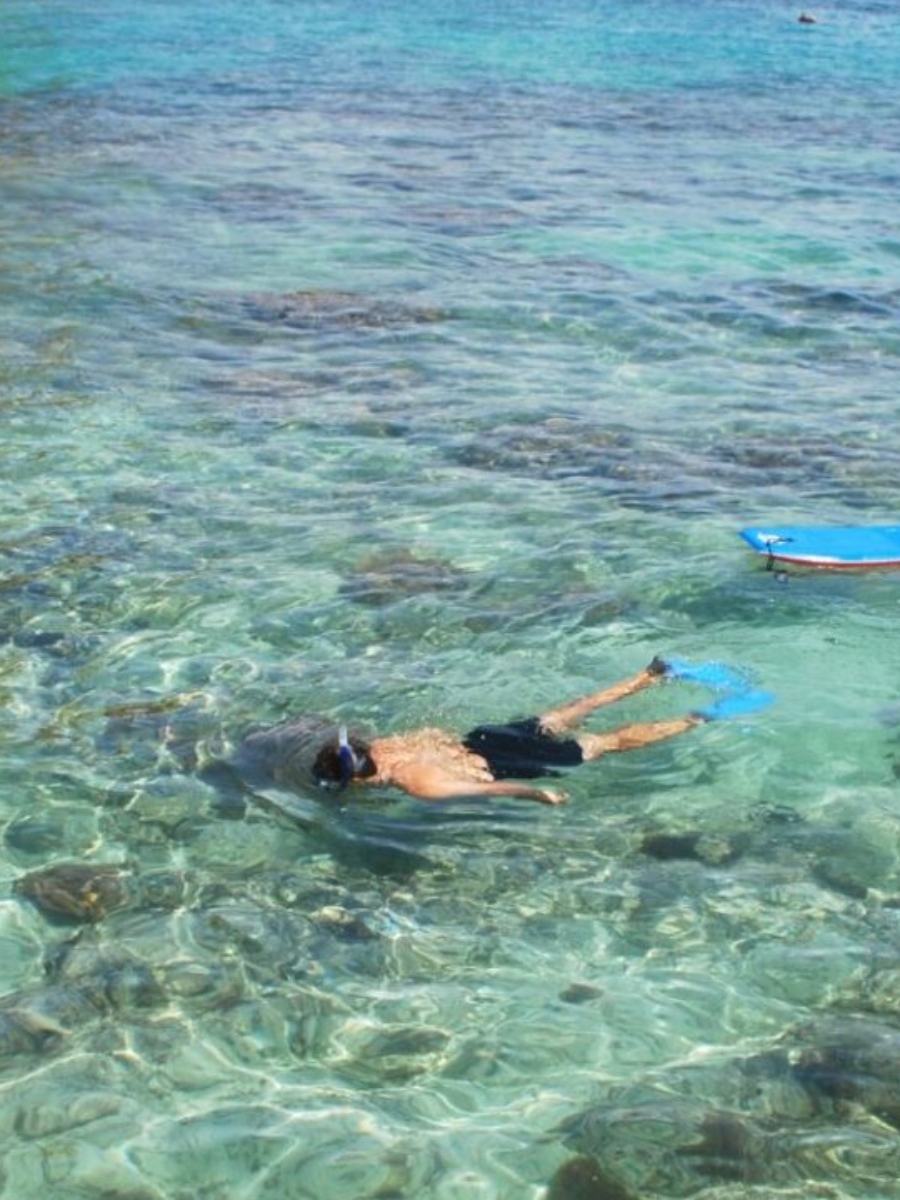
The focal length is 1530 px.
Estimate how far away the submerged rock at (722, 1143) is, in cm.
656.6
